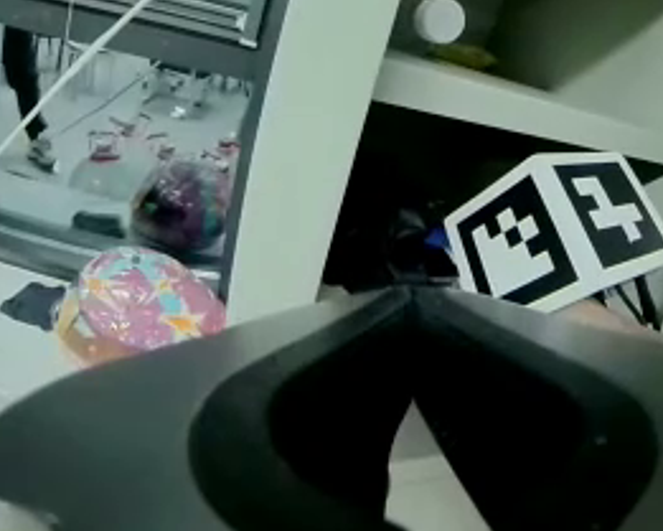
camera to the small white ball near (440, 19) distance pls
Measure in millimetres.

197mm.

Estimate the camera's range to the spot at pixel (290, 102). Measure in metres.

0.099m.

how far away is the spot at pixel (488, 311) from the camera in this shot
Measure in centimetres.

9.5cm.

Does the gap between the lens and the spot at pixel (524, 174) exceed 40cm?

No.

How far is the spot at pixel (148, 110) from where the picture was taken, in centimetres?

152.4cm.

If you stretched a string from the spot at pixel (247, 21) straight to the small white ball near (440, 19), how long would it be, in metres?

0.585m.

